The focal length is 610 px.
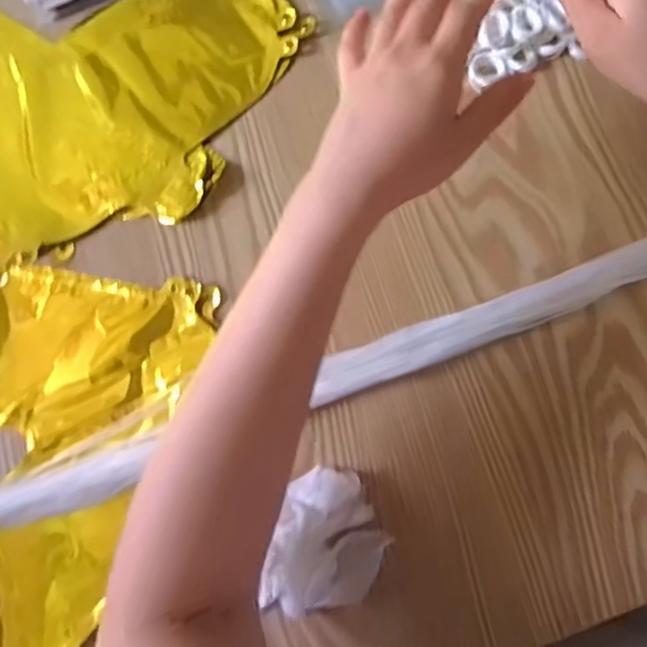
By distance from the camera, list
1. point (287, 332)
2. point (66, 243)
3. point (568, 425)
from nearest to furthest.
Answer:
point (287, 332) < point (568, 425) < point (66, 243)

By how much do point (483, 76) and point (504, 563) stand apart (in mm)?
316

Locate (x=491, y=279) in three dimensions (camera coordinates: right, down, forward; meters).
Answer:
(0.113, -0.030, 0.392)

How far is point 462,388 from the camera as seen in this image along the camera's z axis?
39.0cm

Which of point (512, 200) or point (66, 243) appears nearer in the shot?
point (512, 200)

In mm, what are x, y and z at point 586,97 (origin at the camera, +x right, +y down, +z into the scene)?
(191, -162, 394)

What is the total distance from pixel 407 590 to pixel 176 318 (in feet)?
0.712

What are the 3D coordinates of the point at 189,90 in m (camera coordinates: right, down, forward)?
(-0.098, -0.177, 0.455)

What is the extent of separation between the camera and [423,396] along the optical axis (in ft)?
1.295

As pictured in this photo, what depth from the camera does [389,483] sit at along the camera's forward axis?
394 millimetres

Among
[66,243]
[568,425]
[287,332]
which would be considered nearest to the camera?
[287,332]

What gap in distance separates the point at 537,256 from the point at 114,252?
11.54 inches

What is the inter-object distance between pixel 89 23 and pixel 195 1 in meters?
0.087

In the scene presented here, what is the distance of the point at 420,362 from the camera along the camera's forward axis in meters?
0.393

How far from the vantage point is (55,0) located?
0.489 m

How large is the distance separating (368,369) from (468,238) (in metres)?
0.108

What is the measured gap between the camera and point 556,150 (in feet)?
1.291

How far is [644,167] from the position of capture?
37.7 centimetres

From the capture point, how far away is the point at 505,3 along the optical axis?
1.312 ft

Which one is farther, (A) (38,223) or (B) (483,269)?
(A) (38,223)

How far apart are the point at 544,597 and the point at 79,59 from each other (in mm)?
495

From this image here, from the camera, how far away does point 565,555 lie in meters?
0.366
